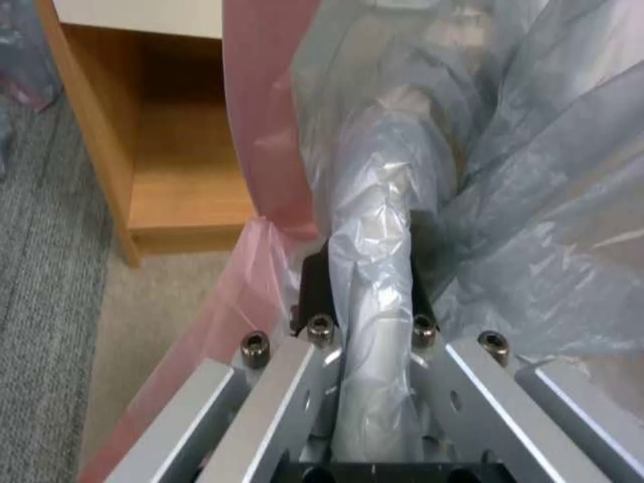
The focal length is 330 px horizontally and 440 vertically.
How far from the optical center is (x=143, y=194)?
1.483 feet

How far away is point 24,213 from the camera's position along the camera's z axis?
0.47 m

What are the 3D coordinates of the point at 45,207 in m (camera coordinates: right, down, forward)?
(-0.411, -0.038, 0.483)

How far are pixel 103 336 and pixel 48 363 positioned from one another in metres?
0.06

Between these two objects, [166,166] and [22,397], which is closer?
[22,397]

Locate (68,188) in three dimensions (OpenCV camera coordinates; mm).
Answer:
(-395, -62, 505)

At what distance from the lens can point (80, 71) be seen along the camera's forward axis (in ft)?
0.97

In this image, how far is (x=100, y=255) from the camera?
0.47 m

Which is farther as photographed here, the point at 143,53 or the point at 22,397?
the point at 143,53

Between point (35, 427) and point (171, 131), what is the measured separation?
1.100 ft

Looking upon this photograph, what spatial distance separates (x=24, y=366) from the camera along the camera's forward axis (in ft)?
1.28

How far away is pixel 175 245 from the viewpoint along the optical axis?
0.48m

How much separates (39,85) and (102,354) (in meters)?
0.38

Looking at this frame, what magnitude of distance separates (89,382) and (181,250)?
0.553 feet

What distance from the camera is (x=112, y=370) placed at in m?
0.41

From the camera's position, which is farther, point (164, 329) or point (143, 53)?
point (143, 53)

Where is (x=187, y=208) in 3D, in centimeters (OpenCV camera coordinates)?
(-18.8, -3.5, 45.9)

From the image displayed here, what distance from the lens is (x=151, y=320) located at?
1.458ft

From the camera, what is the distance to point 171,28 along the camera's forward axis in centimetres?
27.5

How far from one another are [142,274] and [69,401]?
14.4cm

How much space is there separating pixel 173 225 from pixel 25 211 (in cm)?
23.3
